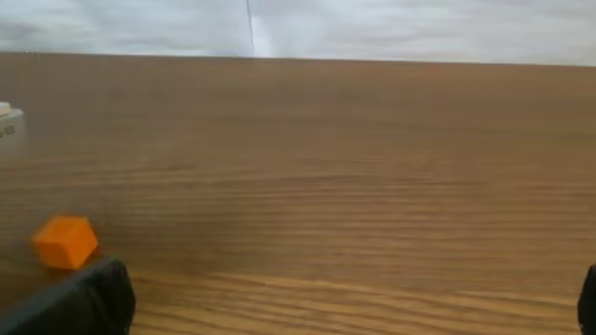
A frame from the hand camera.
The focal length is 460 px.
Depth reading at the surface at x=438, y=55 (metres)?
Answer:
0.603 metres
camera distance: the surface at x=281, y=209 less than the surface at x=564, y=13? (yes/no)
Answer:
Yes
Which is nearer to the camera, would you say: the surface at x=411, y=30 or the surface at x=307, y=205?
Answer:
The surface at x=307, y=205
